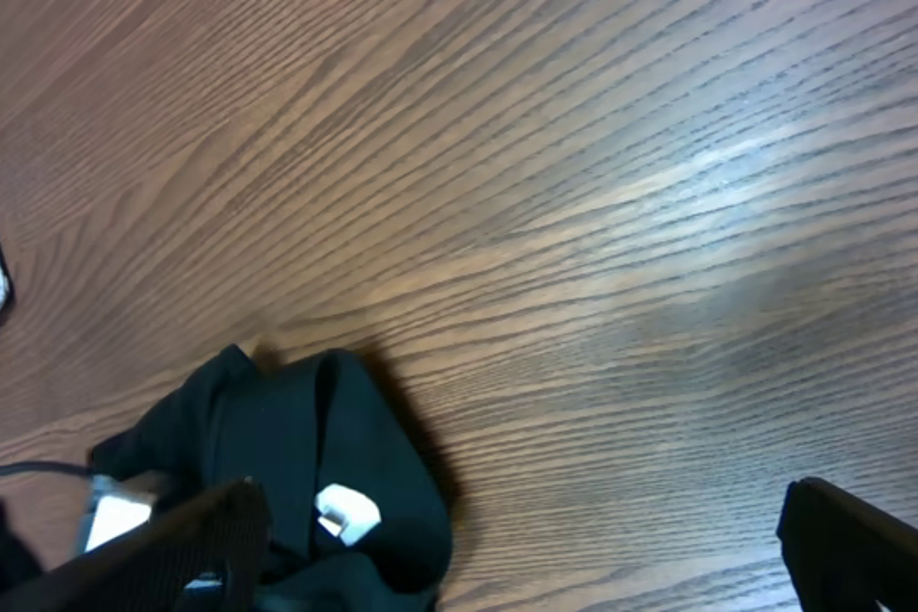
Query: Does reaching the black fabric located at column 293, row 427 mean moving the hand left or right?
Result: left
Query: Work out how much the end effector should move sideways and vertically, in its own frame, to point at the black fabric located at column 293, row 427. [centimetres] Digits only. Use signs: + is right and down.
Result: (-11, 9)
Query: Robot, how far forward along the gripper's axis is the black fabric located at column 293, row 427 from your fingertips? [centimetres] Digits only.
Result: 15
